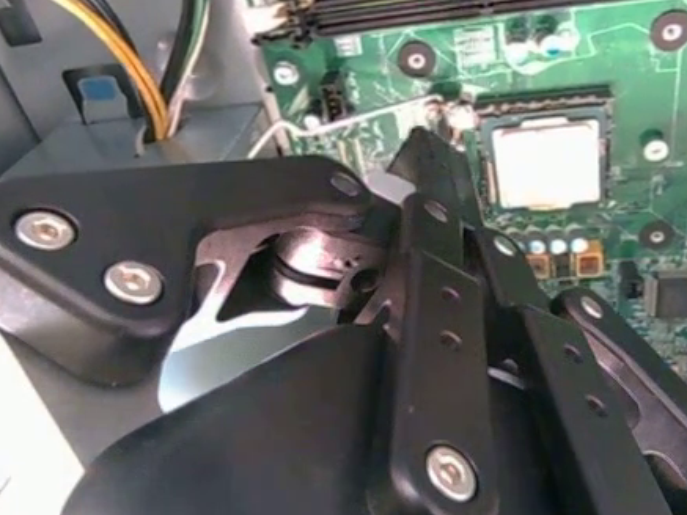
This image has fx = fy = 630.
- Depth-wise, the spot at pixel (x=183, y=123) or the spot at pixel (x=654, y=58): which comes first?
= spot at pixel (x=654, y=58)
- What distance is the spot at pixel (x=115, y=410) from the camera at? Use centimeters. Just the number.
= 7.4
- Depth estimate for the spot at pixel (x=66, y=226), please. Use centimeters. Just the number.
= 7.7
- So is the spot at pixel (x=411, y=394) further from the camera than 4.4 cm, would you say? (Y/N)
= Y
- How far from the camera would you say the spot at pixel (x=115, y=479) is? Use centimeters. Just the number.
= 6.1
- camera to the spot at pixel (x=2, y=391) distance pls
Use centimeters. Just the number.
= 7.6
